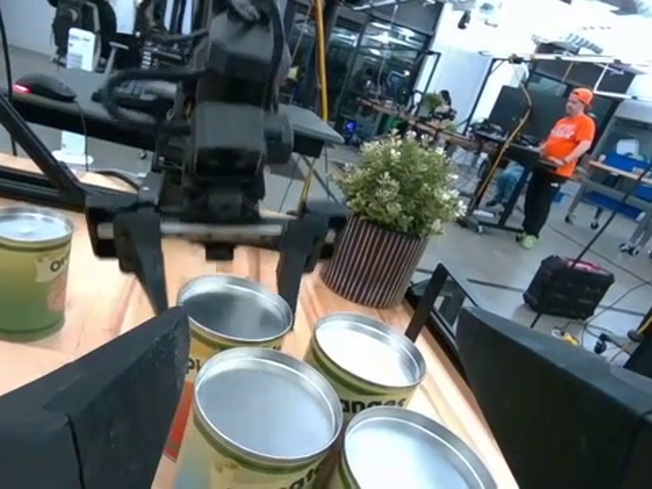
Query: Which is nearer to us in this shot, the surface at column 567, row 155 or the surface at column 588, row 465?
Result: The surface at column 588, row 465
Query: Which is nearest the camera out of the surface at column 313, row 146 and the surface at column 208, row 177?
Result: The surface at column 208, row 177
Query: how far away is the surface at column 495, row 216 from the camera in this shot
Result: Around 4.53 metres
Query: From where the camera stands, is the surface at column 340, row 112 or the surface at column 548, row 290 closer?
Result: The surface at column 548, row 290
